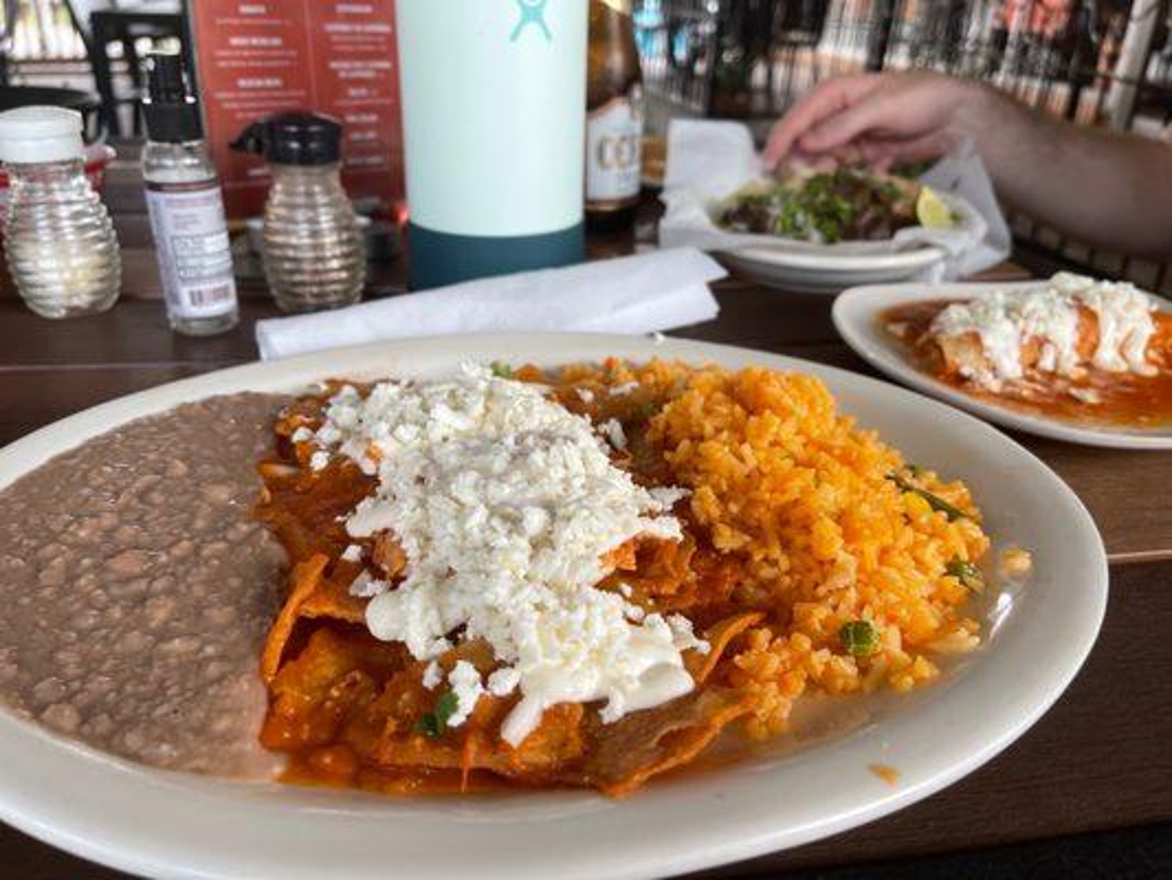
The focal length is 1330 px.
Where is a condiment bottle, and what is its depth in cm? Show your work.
Pixel: (185, 205)
Edge pixels: (159, 53), (207, 335)
Size in pixels = sqrt((207 - 159)**2 + (335 - 53)**2) = 286 px
Actual size ~ 11.8 cm
Distance = focal length * actual size / size in pixels = 1330 * 11.8 / 286 = 54.9 cm
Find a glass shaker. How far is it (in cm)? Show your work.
Pixel: (306, 214)
Edge pixels: (289, 113), (324, 306)
Size in pixels = sqrt((324 - 289)**2 + (306 - 113)**2) = 196 px
Actual size ~ 8.8 cm
Distance = focal length * actual size / size in pixels = 1330 * 8.8 / 196 = 59.7 cm
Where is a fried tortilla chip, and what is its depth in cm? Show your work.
Pixel: (656, 740)
Edge pixels: (572, 782), (742, 696)
Size in pixels = sqrt((742 - 572)**2 + (782 - 696)**2) = 191 px
Actual size ~ 5.3 cm
Distance = focal length * actual size / size in pixels = 1330 * 5.3 / 191 = 36.9 cm
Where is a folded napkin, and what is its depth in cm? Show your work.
Pixel: (522, 306)
Edge pixels: (258, 337), (724, 271)
Size in pixels = sqrt((724 - 258)**2 + (337 - 271)**2) = 471 px
Actual size ~ 21.1 cm
Distance = focal length * actual size / size in pixels = 1330 * 21.1 / 471 = 59.6 cm
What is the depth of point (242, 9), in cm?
67.0
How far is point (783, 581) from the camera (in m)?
0.422
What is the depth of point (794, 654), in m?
0.397
